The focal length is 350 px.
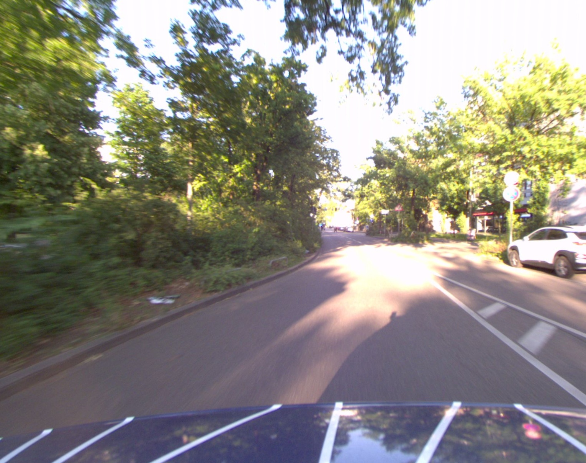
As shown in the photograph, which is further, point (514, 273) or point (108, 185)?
point (108, 185)

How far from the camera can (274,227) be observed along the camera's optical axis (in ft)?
50.1

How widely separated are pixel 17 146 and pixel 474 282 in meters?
18.6

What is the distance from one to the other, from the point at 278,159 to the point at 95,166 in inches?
402

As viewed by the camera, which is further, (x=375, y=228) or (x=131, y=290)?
(x=375, y=228)

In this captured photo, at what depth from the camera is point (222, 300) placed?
7.69m

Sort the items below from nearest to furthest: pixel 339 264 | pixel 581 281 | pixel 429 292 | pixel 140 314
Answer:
pixel 140 314 → pixel 429 292 → pixel 581 281 → pixel 339 264

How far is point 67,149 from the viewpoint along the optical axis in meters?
19.1

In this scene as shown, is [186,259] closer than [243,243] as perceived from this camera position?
Yes

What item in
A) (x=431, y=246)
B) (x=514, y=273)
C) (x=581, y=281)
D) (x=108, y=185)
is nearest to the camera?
(x=581, y=281)

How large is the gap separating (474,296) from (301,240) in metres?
11.6

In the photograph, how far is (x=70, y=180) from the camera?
18.0m

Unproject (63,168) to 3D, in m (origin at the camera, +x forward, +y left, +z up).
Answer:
(18.35, 10.74, 3.03)

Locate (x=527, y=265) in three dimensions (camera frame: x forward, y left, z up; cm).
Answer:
(1119, -825, -121)

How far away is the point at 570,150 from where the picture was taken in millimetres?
11225

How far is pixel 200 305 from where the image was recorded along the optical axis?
7.33 m

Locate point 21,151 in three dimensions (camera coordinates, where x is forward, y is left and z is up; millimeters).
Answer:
(16458, 11270, 3409)

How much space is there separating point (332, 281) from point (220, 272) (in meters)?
3.22

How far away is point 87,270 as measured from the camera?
6.63 m

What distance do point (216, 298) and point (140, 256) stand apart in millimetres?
1993

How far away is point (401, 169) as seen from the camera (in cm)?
2821

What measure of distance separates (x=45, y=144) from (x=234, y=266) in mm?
13846

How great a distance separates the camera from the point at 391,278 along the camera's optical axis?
33.5 ft
